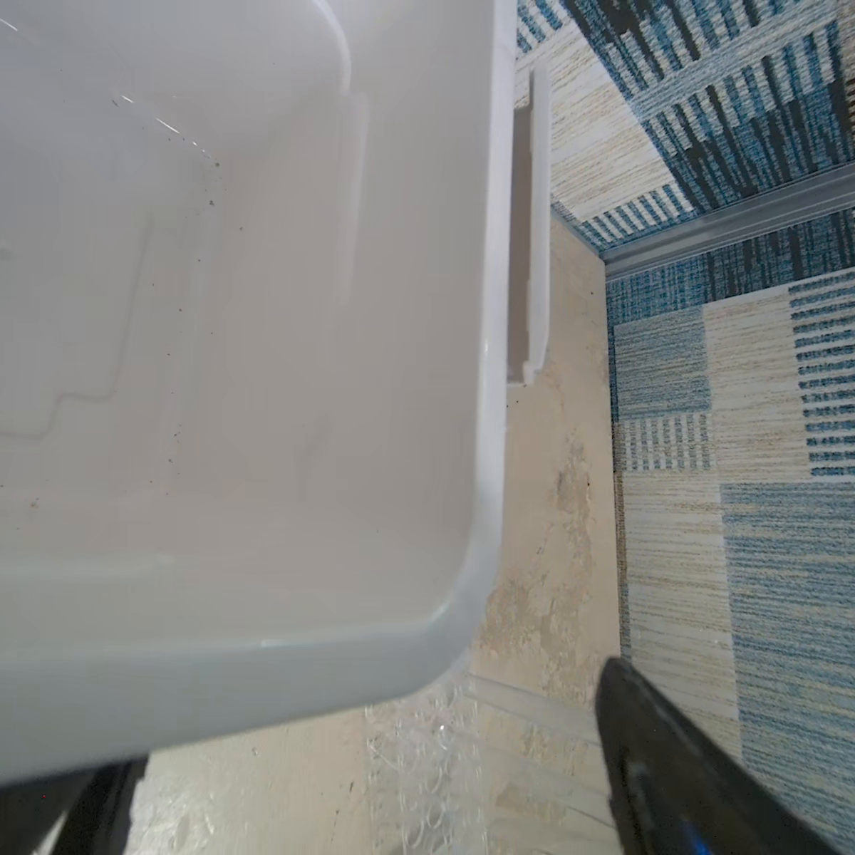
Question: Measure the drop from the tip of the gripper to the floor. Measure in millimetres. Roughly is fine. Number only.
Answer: 167

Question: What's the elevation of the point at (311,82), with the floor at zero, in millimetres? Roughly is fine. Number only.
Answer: 89

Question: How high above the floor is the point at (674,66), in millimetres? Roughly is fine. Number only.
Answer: 146

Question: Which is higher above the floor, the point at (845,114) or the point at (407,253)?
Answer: point at (845,114)

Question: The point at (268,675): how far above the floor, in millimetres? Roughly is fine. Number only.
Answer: 171

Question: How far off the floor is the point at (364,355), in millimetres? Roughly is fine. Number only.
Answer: 129

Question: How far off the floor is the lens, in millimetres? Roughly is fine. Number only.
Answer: 241

